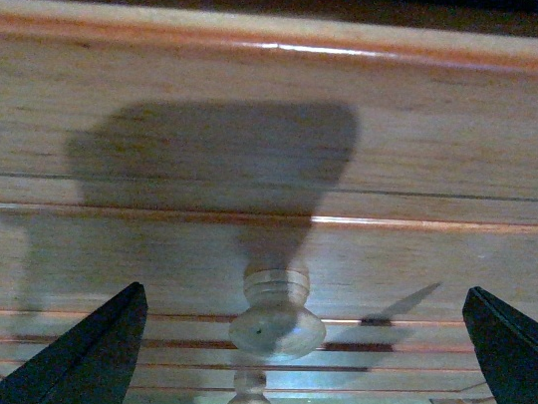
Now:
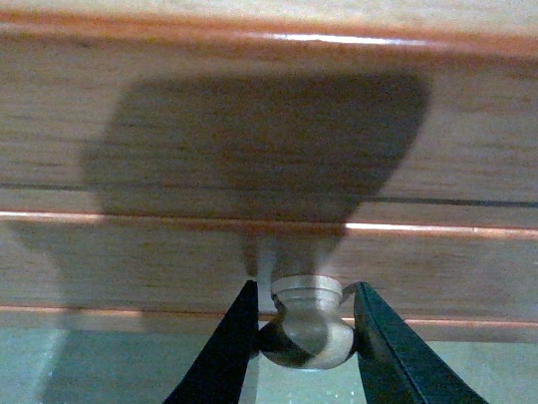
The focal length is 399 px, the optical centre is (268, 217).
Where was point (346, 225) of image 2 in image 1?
moved
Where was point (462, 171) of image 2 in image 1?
moved
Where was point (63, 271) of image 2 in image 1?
moved
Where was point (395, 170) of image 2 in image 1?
moved
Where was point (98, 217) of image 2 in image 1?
moved
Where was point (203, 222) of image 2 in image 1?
moved
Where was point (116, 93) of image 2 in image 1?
moved
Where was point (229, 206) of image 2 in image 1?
moved
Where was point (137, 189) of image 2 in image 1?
moved
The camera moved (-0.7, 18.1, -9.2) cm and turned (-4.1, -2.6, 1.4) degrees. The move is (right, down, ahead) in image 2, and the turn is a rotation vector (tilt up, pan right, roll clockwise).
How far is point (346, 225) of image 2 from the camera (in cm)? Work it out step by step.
Same point in image 1: it moved, so can't triangulate
Depth ~ 7.6 cm
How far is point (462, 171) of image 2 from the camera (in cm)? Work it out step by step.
Same point in image 1: it moved, so can't triangulate
Depth ~ 6.0 cm
